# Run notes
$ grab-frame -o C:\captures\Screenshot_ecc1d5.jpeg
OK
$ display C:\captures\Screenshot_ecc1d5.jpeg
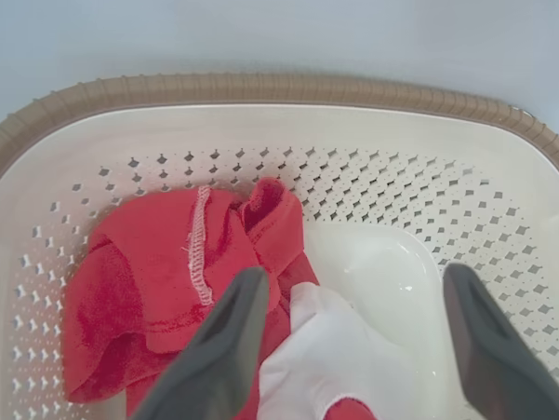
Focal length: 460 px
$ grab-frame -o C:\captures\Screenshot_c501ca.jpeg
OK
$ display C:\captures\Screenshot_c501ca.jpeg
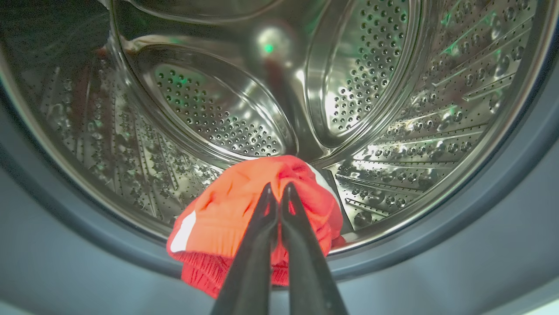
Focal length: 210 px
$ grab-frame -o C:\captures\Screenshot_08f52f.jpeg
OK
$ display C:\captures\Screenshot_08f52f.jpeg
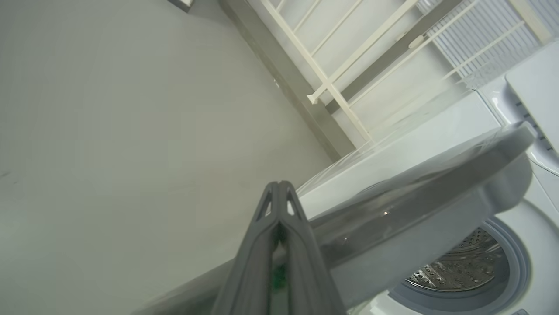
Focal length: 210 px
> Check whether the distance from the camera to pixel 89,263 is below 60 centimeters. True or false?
True.
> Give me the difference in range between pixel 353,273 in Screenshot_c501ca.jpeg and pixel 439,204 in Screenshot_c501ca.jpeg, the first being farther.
2.5 centimeters.
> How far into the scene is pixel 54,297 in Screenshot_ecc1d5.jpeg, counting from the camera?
21.3 centimeters.
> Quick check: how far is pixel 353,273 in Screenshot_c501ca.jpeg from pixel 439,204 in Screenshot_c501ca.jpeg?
8.0 centimeters.
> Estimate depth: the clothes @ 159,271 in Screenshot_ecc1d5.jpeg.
21.6 centimeters.
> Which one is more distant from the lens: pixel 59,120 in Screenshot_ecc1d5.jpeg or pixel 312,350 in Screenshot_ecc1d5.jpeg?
Pixel 312,350 in Screenshot_ecc1d5.jpeg.
